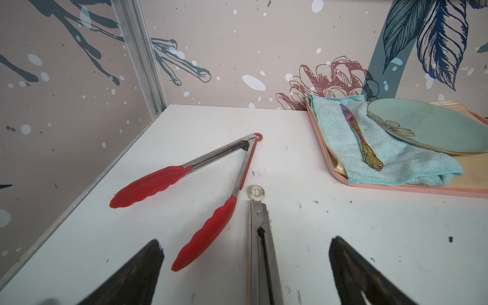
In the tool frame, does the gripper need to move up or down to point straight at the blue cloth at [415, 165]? down
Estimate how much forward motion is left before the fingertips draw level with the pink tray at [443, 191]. 12.7cm
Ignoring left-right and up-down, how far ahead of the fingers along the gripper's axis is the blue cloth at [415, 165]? 14.1cm
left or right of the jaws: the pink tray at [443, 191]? right
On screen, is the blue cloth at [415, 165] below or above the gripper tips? above
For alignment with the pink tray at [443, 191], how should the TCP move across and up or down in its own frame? 28.2cm to the right, then 7.0cm down
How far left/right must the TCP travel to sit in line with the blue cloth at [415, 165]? 24.2cm to the right
